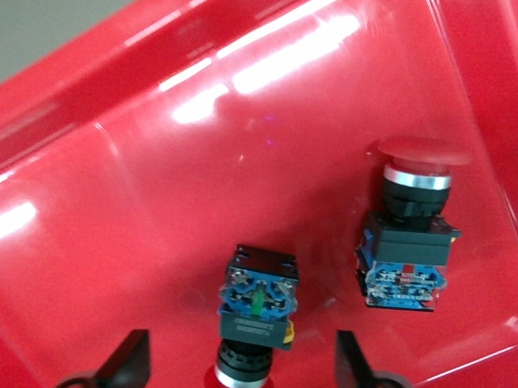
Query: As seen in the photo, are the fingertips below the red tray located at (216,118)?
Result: Yes.
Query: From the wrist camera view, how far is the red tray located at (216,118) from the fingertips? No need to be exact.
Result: Looks like 11cm.
